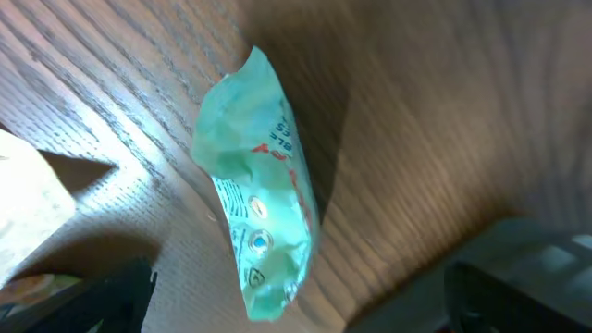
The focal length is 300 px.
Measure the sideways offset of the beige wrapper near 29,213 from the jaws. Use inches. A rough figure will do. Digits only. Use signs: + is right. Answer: -5
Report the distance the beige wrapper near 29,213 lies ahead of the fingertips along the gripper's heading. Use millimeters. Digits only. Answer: 45
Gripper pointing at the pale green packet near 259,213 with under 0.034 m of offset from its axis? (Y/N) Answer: Y.
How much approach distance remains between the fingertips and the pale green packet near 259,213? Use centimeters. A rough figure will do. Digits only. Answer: 5
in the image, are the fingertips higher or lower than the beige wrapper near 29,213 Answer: Lower.
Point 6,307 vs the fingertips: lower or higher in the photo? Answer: Lower.
